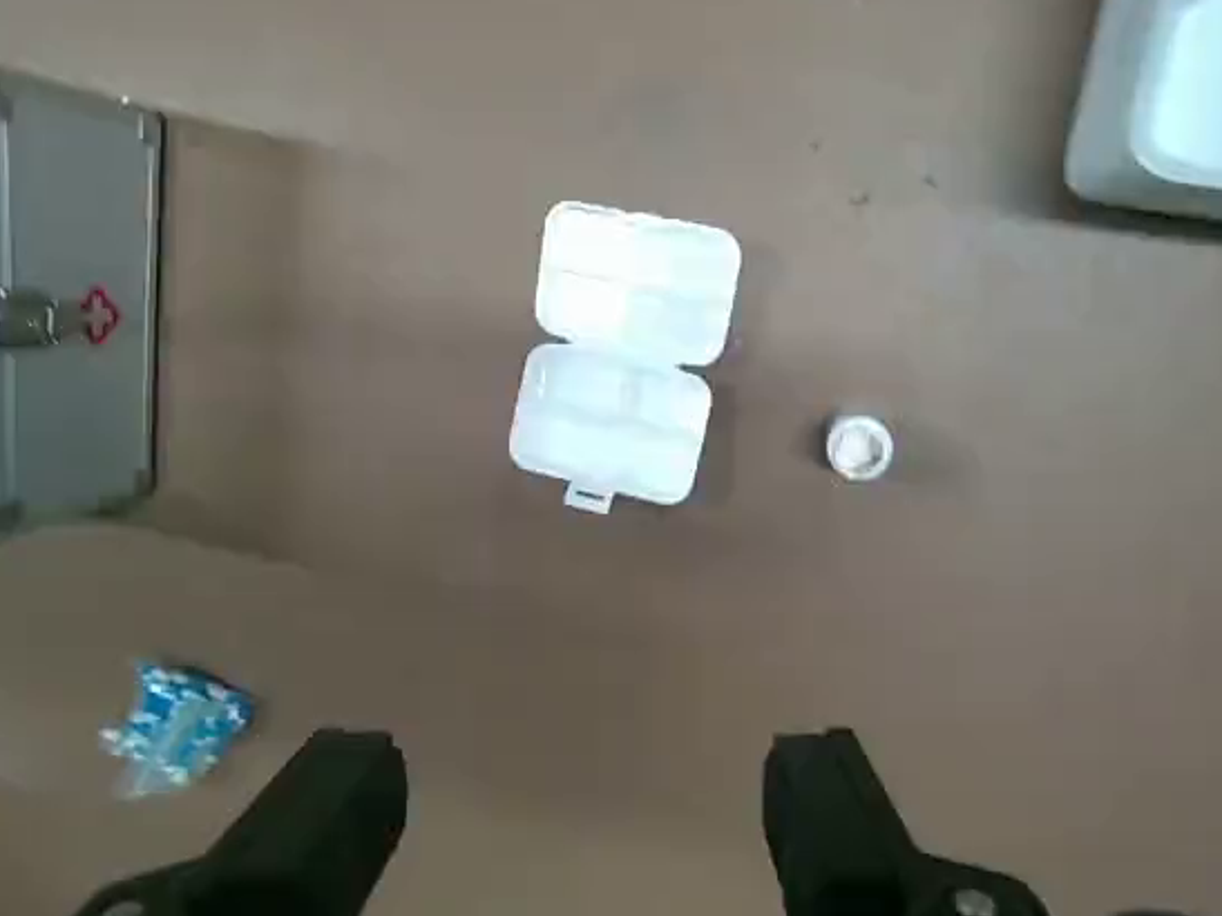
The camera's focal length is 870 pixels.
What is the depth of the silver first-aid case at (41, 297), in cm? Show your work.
Physical size ~ 23.6 cm
Opposite edges: (41, 81), (41, 519)
Apparent size = 519 - 81 = 438 px
Depth = focal length * physical size / apparent size = 870 * 23.6 / 438 = 46.9 cm
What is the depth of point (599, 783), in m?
0.56
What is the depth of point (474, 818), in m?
0.59
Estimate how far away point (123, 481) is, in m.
0.55
